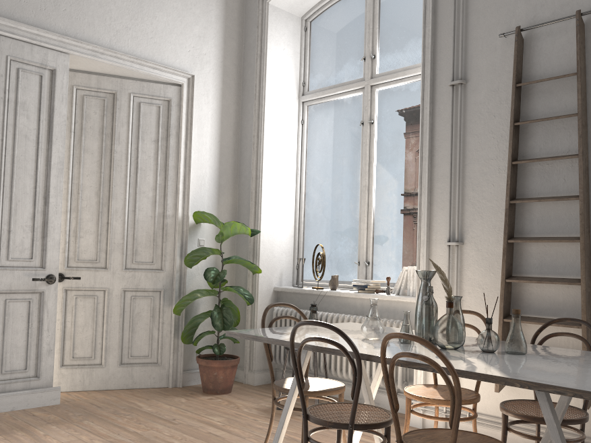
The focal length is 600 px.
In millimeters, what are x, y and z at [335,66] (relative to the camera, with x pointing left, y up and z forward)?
(-391, 1529, 5935)

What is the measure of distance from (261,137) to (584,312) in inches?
133

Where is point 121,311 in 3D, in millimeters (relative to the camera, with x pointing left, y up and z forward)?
(1556, -805, 5313)

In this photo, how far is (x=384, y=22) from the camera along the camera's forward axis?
5.54 meters

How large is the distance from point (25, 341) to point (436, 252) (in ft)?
10.5

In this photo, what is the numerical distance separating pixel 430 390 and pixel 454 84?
7.14 ft

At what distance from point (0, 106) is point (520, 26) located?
12.3ft

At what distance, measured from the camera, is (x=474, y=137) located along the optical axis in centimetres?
424

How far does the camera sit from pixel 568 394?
6.72 ft

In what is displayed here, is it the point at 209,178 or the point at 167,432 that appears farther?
the point at 209,178

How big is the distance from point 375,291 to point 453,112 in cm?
164

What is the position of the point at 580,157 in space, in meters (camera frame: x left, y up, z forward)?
(-1.71, 0.38, 3.62)

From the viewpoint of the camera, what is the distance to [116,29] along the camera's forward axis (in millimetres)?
5163

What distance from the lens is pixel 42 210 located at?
185 inches

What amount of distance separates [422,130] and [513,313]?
2.02 metres

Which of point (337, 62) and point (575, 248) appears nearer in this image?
point (575, 248)

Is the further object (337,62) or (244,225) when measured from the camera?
(337,62)

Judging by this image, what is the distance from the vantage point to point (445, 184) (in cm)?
437

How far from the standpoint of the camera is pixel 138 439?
12.6 ft

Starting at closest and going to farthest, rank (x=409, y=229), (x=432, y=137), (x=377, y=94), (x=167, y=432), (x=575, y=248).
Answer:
1. (x=575, y=248)
2. (x=167, y=432)
3. (x=432, y=137)
4. (x=409, y=229)
5. (x=377, y=94)

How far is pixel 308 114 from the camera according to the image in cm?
614

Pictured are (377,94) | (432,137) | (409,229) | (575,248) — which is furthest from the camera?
(377,94)

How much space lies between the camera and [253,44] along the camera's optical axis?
6054mm
